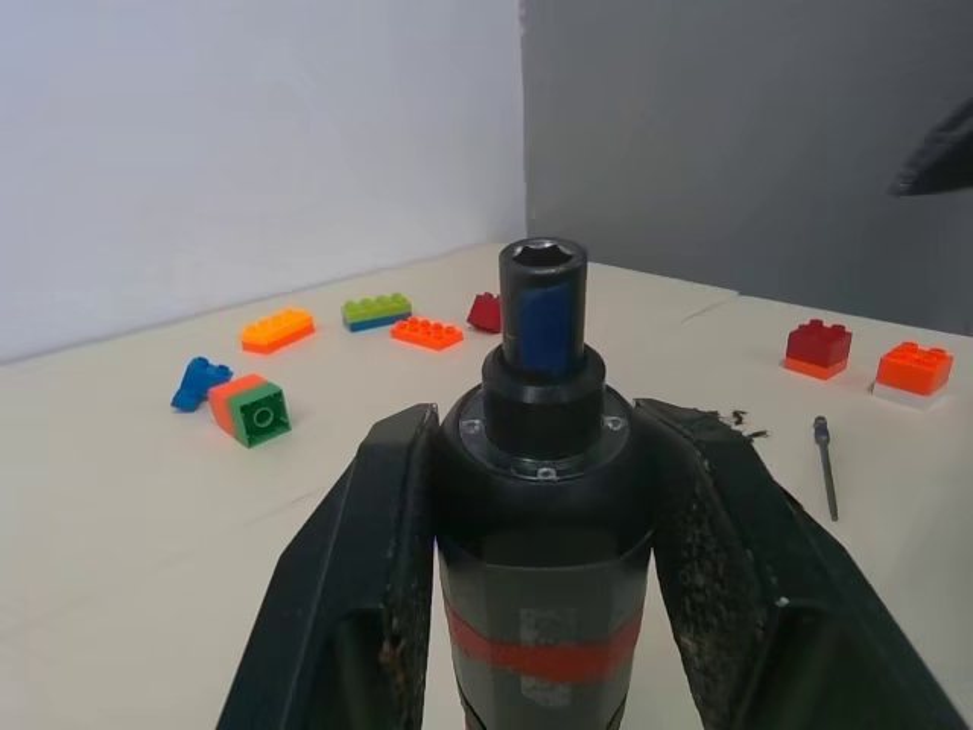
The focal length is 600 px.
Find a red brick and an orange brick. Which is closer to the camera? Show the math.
Red brick: at (818, 345), depth ≈ 41.7 cm
Orange brick: at (912, 368), depth ≈ 37.4 cm
Comparison: 37.4 < 41.7
Answer: orange brick
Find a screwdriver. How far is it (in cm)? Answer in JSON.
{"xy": [545, 457], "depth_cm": 8.0}
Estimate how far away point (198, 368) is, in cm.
42.3
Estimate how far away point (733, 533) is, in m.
0.06
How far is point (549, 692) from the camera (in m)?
0.09
